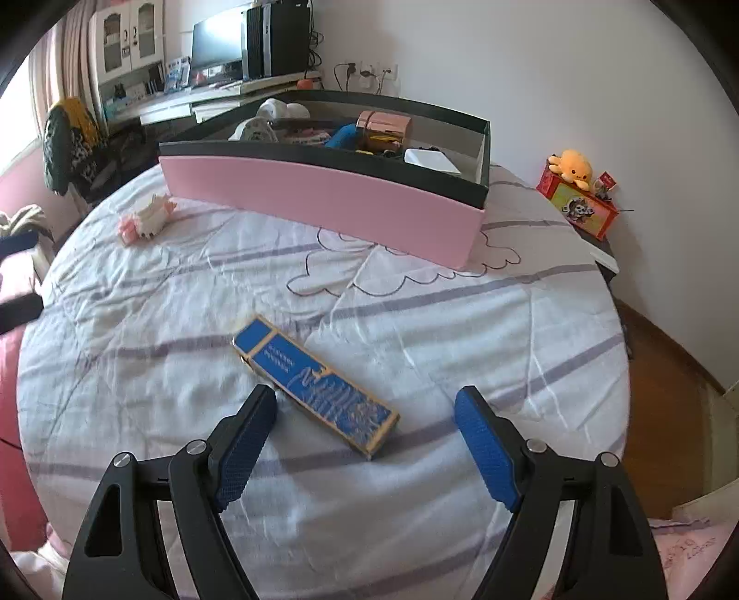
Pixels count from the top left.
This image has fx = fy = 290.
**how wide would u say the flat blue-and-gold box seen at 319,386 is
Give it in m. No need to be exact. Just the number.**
0.02

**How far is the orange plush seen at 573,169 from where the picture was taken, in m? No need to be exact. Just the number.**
0.72

